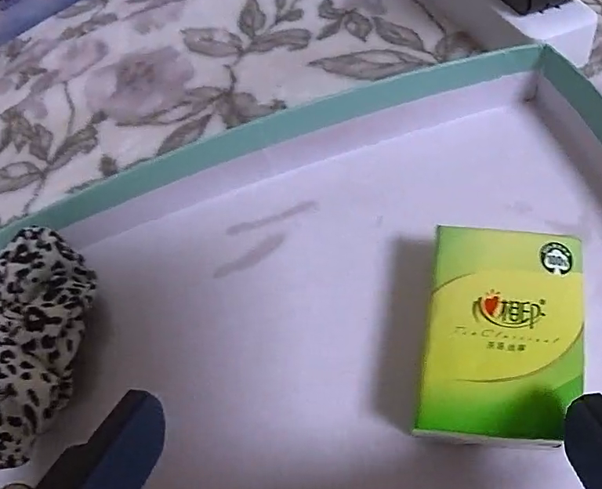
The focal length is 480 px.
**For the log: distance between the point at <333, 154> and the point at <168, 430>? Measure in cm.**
About 12.5 cm.

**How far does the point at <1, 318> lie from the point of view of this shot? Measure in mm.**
About 166 mm.

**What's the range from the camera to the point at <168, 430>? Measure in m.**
About 0.156 m.

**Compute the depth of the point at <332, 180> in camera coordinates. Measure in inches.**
About 7.5 in.

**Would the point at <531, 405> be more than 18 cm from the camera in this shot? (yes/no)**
No.

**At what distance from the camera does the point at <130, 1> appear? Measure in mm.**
About 325 mm.

